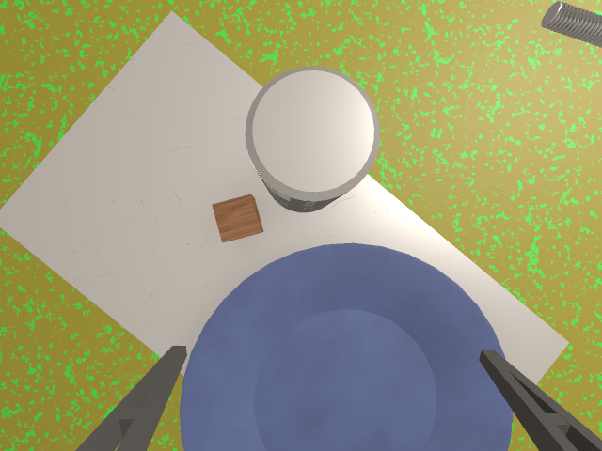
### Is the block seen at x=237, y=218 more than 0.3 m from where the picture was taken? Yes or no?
No.

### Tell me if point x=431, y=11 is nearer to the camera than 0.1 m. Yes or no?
No.

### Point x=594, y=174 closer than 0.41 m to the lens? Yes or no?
Yes.

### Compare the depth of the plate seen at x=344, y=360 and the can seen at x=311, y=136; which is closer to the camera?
The can.

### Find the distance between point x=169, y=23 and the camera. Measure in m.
About 0.272 m.

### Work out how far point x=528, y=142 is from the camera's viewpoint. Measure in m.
About 0.282 m.

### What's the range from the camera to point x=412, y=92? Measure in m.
About 0.279 m.

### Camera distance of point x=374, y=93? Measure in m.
About 0.278 m.

